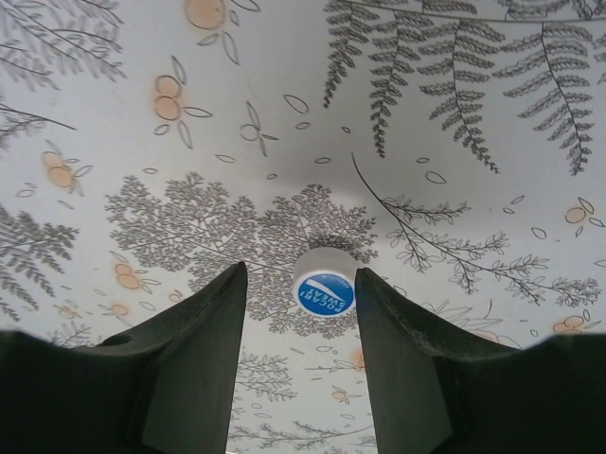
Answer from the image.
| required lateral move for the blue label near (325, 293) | Right |
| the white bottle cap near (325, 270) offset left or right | Right by 0.010 m |
